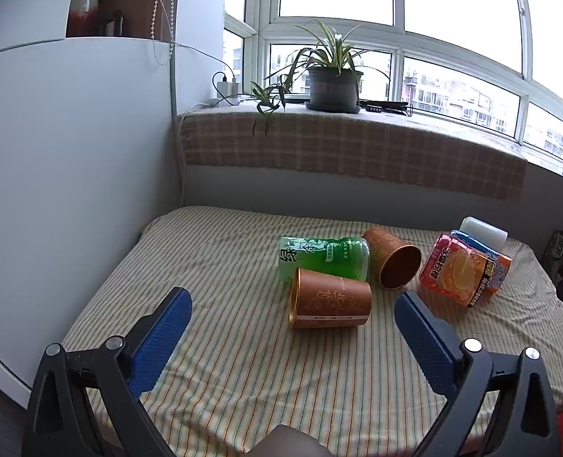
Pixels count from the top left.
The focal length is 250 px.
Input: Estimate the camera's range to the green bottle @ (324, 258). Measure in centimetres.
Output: It's about 31.5 cm away.
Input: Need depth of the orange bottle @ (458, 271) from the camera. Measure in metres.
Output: Approximately 0.265 m.
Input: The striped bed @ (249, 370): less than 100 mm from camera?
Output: No.
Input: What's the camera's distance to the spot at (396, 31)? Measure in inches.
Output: Looks like 33.5 in.
